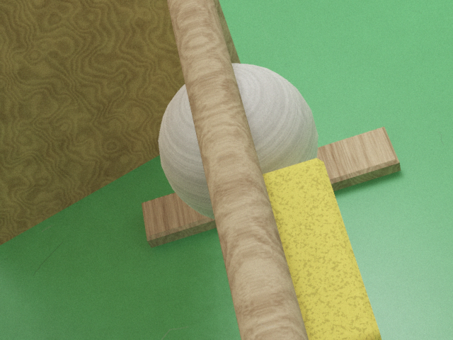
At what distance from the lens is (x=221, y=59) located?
29.2cm

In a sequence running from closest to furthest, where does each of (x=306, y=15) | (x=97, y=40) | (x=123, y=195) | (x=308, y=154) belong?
1. (x=308, y=154)
2. (x=97, y=40)
3. (x=123, y=195)
4. (x=306, y=15)

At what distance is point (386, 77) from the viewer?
1.768 feet

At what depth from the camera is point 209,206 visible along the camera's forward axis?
0.323 metres

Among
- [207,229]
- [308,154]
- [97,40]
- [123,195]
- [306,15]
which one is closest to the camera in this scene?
[308,154]

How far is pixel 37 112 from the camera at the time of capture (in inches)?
18.87

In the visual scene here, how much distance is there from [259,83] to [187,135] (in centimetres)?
3.5

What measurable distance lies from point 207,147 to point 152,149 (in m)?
0.279

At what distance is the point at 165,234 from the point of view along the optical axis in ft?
1.626

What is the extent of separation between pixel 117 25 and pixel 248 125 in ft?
0.691

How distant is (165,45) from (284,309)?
0.293m

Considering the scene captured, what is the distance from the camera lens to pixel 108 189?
0.543 metres

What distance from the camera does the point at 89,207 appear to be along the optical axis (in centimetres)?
53.8

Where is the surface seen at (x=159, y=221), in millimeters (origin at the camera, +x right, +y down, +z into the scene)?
(-41, 32, 501)

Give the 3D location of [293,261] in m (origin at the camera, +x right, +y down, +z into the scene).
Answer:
(0.022, 0.030, 0.265)

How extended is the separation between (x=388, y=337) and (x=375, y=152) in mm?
116

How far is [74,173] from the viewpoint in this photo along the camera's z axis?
1.722ft

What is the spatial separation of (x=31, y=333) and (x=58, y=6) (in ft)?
0.644

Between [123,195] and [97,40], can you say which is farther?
[123,195]

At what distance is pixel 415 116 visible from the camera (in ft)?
1.685

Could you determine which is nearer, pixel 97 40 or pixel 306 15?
pixel 97 40

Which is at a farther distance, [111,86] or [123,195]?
[123,195]

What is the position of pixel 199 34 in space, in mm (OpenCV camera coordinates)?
(-10, -50, 299)
